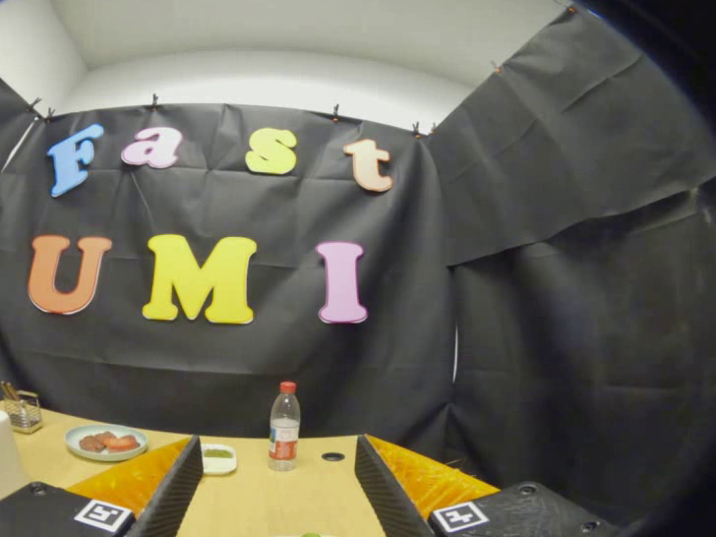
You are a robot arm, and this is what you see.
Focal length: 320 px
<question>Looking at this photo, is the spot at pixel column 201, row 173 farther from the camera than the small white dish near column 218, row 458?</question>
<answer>Yes</answer>
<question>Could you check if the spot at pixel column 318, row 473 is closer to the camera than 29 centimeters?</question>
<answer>No</answer>
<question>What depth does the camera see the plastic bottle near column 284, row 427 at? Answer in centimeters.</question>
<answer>About 54.6 centimeters</answer>
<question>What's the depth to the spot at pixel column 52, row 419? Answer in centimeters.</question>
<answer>About 44.6 centimeters</answer>
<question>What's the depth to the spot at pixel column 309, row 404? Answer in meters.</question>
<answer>About 0.922 meters</answer>
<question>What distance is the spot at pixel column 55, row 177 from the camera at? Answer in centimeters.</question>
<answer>About 74.3 centimeters</answer>
